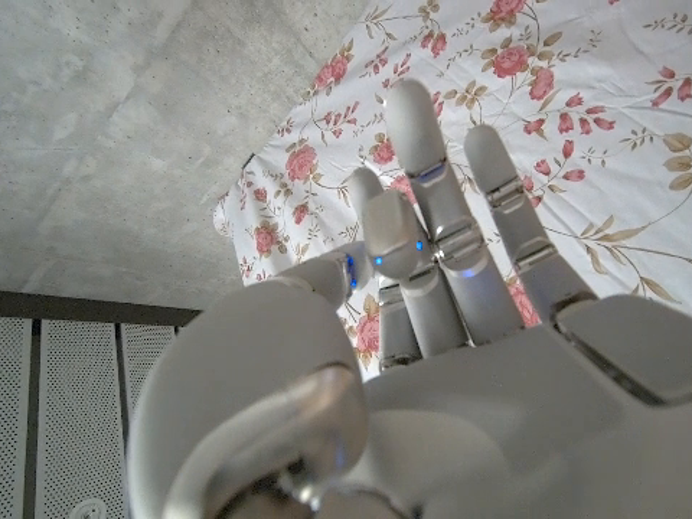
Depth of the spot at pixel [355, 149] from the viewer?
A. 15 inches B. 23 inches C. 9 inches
B.

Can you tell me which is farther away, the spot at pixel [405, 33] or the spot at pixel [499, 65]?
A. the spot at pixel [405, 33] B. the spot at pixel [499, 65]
A.

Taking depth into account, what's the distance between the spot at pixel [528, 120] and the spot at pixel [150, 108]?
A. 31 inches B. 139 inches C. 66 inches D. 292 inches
A.

